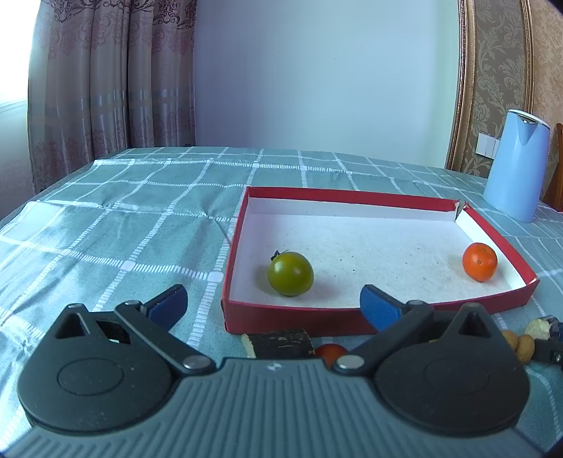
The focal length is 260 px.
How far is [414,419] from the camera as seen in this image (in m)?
0.036

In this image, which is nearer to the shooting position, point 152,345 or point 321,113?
point 152,345

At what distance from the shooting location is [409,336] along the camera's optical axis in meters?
0.071

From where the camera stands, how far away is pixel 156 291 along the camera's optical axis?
0.194 metres

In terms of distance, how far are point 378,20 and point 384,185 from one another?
89.1 centimetres

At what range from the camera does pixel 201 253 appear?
0.817 ft

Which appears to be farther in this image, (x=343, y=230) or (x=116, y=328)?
(x=343, y=230)

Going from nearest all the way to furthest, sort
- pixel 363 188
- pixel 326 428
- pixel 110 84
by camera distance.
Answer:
pixel 326 428, pixel 363 188, pixel 110 84

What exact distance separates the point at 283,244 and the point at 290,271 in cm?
7.9

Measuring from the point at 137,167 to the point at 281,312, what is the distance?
0.459 meters

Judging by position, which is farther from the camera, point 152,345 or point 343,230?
point 343,230

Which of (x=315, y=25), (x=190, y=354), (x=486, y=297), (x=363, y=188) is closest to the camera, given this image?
(x=190, y=354)

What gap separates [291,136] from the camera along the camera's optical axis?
3.821 feet

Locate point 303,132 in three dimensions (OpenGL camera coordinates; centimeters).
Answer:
(13.4, 40.9, -114.0)

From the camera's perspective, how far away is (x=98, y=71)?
0.610 meters

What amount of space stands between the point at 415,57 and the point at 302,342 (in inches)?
46.65

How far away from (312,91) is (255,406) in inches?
46.60

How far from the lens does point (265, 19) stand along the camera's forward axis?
36.68 inches

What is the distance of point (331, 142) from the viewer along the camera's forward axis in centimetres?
112.4

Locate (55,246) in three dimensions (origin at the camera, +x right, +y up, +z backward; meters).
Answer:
(-0.259, -0.028, -0.229)

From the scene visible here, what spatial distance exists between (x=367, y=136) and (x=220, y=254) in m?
1.021

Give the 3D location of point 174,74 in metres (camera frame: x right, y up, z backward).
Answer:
(-0.480, 0.711, -1.047)

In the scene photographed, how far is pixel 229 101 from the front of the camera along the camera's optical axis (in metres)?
1.166
